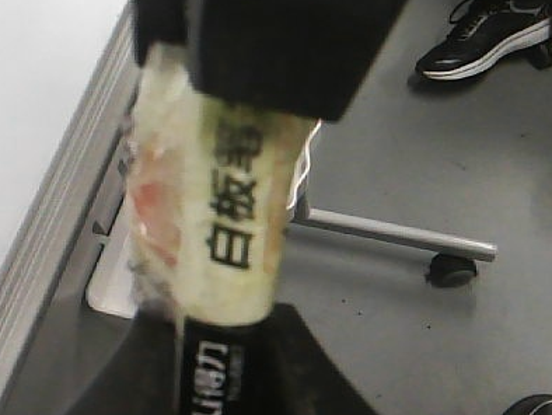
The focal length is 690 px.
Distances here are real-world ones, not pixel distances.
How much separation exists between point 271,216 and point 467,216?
1.083m

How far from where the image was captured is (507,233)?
3.690 feet

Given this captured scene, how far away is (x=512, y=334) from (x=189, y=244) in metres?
1.046

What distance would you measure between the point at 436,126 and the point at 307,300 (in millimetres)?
380

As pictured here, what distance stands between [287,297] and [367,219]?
172mm

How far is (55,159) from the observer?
0.248m

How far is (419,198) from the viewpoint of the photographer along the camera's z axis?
1150mm

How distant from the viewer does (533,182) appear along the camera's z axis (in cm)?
115.6

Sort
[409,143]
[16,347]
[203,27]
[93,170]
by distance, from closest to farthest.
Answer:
[203,27], [16,347], [93,170], [409,143]

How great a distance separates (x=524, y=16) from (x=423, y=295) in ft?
1.598

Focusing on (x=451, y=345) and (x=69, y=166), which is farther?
(x=451, y=345)

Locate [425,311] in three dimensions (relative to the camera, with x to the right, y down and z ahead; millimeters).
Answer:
(222, 155, 1078)

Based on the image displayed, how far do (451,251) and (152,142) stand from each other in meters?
1.010

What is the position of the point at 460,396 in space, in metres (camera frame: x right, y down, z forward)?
(0.258, 0.264, 1.032)

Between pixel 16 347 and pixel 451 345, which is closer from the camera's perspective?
pixel 16 347

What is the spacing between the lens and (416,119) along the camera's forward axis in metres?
1.208

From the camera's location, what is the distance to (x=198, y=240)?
0.316ft

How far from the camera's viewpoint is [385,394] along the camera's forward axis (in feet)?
3.389

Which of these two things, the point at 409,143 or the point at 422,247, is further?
the point at 409,143

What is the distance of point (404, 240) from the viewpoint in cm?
106.2

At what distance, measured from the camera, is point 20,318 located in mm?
230

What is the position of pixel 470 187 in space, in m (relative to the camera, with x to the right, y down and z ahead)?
(0.313, -0.035, 1.156)

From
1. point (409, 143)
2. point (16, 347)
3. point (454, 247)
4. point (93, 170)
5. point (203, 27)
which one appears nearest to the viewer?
point (203, 27)
